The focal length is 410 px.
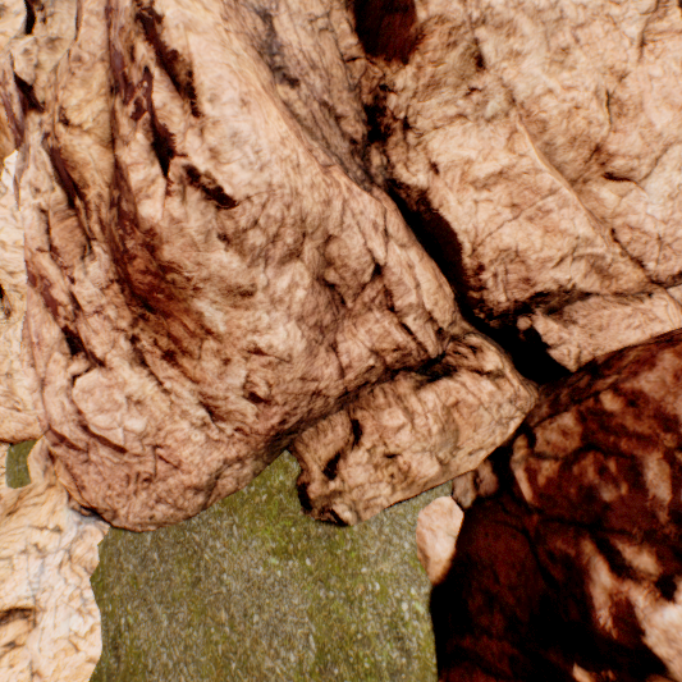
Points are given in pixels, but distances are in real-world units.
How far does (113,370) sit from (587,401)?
5.55 metres

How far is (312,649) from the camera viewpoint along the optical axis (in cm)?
501

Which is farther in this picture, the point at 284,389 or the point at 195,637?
the point at 195,637

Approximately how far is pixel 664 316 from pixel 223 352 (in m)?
5.12

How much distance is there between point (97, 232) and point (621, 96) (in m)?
6.11

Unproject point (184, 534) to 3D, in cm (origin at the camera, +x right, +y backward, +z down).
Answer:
(-223, -604, 274)

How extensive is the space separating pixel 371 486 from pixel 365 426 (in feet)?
2.35

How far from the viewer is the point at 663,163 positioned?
4.51 meters

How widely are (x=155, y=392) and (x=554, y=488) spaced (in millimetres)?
4646

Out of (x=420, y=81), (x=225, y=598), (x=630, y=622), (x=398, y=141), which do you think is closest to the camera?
(x=630, y=622)

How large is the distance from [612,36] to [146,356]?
6.35 metres

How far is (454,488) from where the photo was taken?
5.35m

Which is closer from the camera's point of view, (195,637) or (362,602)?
(362,602)

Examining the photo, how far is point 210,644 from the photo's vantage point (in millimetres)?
5465

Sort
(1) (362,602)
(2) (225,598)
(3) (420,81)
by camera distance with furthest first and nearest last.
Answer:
(2) (225,598), (1) (362,602), (3) (420,81)

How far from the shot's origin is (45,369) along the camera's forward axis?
572 centimetres

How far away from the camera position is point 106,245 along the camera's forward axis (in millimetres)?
4626

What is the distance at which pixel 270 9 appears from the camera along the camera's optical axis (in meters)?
4.09

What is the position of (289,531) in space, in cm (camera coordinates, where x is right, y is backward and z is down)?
(-66, -544, 245)

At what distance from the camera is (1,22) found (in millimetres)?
8144

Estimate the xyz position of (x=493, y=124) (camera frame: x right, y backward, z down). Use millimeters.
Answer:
(1734, -4515, -2468)

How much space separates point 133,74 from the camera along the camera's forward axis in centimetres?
378

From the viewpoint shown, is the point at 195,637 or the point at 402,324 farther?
the point at 195,637
